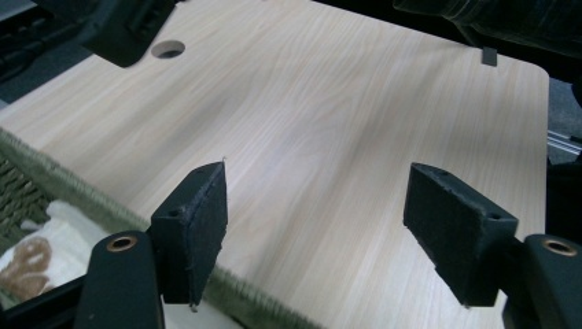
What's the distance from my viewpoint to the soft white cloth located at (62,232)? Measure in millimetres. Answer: 245
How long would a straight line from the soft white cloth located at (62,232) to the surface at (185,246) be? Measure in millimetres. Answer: 245
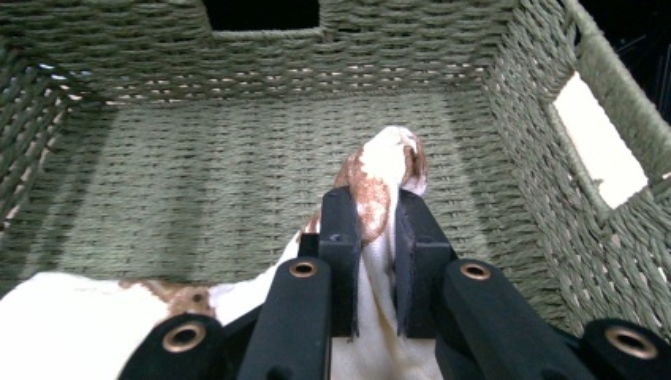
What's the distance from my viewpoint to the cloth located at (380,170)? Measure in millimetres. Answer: 95
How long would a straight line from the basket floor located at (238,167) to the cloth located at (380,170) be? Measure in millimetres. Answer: 201
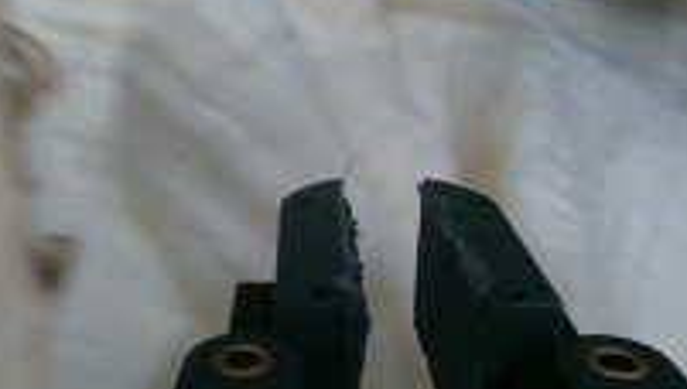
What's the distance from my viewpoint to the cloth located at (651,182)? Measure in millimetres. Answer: 162
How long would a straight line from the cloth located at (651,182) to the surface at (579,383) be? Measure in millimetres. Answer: 104
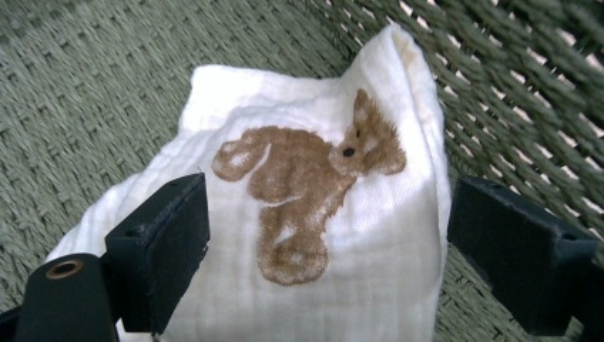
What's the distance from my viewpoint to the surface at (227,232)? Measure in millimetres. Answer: 133
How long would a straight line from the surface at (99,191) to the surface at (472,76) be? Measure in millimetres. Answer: 184
